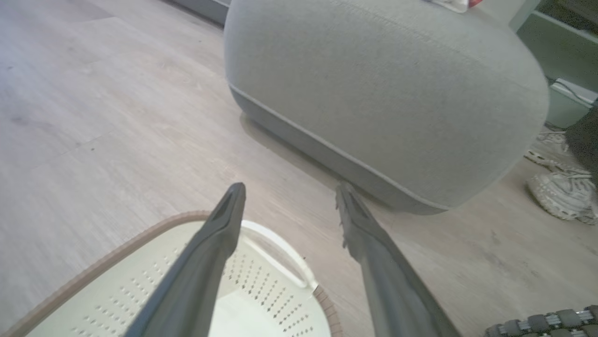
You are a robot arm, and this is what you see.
I want to know how far the point at [526, 76] is from the camera.
Answer: 11.7 inches
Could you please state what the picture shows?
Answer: The picture shows two dark gripper fingers above a pale perforated basket on a light wood-look floor, with a rounded grey upholstered piece of furniture beyond it and light-coloured shoes to the right.
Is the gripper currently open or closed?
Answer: The gripper is open.
What is the distance between the camera and the point at [155, 83]?
Answer: 26.3 inches
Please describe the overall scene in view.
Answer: The view looks down at a light wood-look floor on which a large, rounded grey upholstered piece of furniture rests. A pale perforated basket lies in the foreground, partly behind the two dark fingers of a gripper. Light-coloured shoes are visible towards the right edge, and a dark, textured object appears in the lower right corner.
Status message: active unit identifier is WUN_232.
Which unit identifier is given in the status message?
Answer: WUN_232
